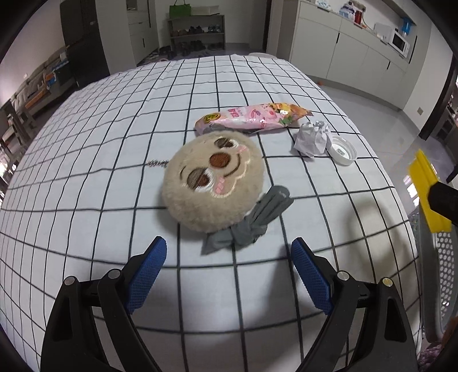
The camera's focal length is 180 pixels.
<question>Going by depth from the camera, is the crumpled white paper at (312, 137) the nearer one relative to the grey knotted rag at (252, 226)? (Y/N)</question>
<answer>N</answer>
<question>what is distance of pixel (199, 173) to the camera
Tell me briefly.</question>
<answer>Maybe 3.9in.</answer>
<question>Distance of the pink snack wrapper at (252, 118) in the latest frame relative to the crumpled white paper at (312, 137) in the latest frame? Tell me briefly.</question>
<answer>Somewhere around 2.5in.</answer>
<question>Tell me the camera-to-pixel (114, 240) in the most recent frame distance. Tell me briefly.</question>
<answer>Pixel (114, 240) in the most recent frame sits about 4.5in away.</answer>
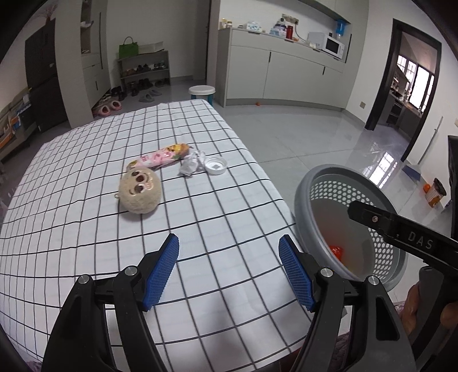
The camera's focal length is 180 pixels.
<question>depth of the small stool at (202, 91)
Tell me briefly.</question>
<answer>Around 54.8in.</answer>
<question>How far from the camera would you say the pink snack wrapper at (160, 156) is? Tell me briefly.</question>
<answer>Roughly 11.4in from the viewpoint.</answer>
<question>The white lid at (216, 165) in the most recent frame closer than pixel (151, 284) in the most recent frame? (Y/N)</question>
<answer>N</answer>
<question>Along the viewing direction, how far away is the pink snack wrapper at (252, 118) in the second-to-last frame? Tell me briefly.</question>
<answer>6.5in, roughly.</answer>
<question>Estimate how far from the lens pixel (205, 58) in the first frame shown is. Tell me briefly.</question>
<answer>13.5in.</answer>
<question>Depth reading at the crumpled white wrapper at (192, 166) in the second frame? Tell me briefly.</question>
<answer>10.8in, roughly.</answer>
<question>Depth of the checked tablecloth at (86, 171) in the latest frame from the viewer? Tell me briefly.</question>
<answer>Maybe 10.8in.</answer>
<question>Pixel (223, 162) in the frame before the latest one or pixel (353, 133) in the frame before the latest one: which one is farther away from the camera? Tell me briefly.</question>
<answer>Pixel (353, 133) in the frame before the latest one is the more distant one.</answer>
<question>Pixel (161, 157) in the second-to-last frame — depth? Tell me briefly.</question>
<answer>Close to 6.2in.</answer>
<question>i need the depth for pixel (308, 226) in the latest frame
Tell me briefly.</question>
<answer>8.1in.</answer>
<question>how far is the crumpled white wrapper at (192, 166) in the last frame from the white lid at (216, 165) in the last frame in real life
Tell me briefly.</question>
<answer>Close to 2.0in.</answer>
